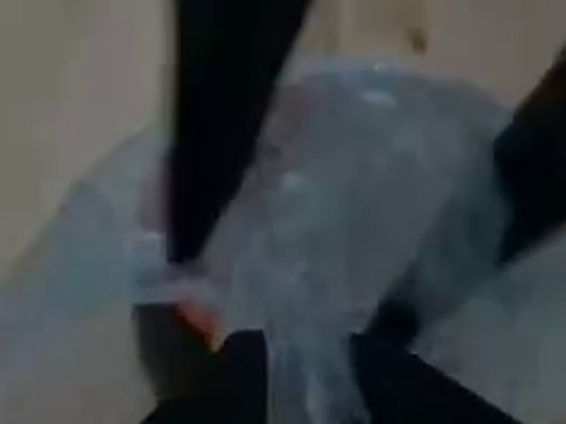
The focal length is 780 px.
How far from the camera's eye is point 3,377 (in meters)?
0.277

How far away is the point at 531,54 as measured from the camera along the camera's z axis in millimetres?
380

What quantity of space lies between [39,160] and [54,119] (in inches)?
0.94

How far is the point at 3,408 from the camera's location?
0.270 metres

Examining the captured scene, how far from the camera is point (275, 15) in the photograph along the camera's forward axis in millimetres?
125

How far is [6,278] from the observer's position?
0.988 ft

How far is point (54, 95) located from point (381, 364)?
298 millimetres

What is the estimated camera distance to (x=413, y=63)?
1.229 feet

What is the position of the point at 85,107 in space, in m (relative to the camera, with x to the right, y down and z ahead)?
(-0.091, -0.048, 0.353)

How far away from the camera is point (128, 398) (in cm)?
27.5

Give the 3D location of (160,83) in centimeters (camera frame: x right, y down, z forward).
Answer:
(-5.8, -6.0, 36.3)

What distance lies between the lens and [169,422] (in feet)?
0.242

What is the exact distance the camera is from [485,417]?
0.265 feet

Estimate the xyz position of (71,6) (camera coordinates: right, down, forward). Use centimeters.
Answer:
(-10.8, -10.4, 39.1)
